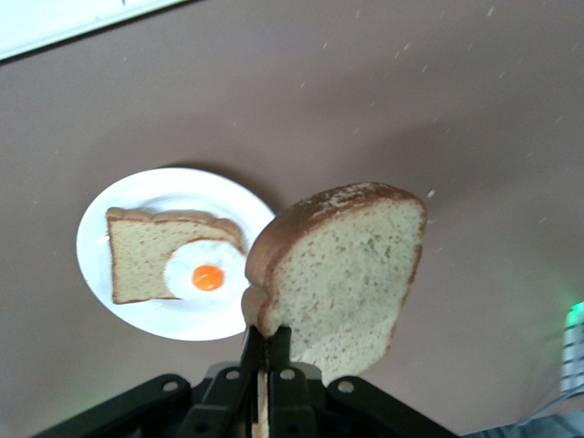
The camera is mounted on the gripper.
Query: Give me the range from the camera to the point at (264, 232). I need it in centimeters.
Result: 15.9
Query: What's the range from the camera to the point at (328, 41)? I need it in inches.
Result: 12.3
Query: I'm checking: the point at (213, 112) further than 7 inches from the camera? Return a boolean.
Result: true
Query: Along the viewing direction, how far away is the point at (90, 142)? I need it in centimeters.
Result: 34.5
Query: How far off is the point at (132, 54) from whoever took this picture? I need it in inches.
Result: 12.2
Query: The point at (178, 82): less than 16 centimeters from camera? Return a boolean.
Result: false
